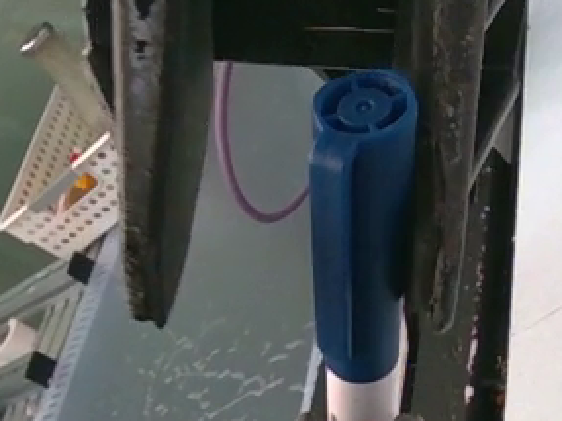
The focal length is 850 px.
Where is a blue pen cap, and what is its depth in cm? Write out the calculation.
Position in the image: (361, 167)
Edges: (311, 223), (407, 227)
Size in the image = √((407 - 311)² + (227 - 223)²) = 96 px
Actual size ≈ 1.1 cm
Distance = focal length · actual size / size in the image = 850 · 1.1 / 96 = 9.7 cm
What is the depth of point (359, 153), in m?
0.091
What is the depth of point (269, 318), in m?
0.604
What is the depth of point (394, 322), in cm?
11.3
